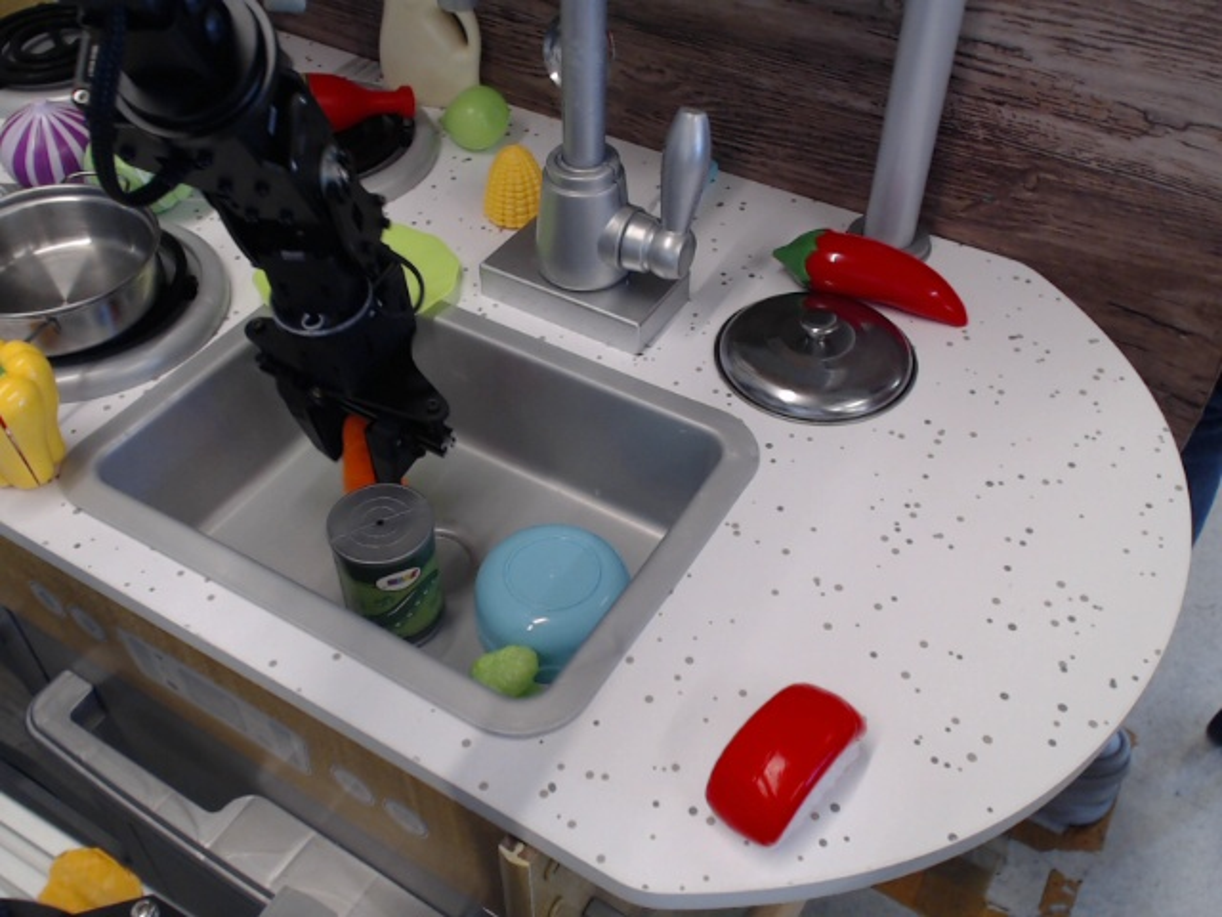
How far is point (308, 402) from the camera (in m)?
0.517
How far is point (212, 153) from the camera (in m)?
0.345
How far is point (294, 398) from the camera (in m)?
0.510
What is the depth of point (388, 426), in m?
0.493
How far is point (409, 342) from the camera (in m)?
0.500
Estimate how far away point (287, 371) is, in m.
0.509
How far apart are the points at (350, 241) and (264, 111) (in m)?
0.092
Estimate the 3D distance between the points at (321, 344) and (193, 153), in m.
0.125
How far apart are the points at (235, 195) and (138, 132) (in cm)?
4.7
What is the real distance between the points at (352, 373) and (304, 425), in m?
0.068
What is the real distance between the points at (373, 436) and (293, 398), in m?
0.044
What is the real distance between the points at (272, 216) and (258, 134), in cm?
5.2
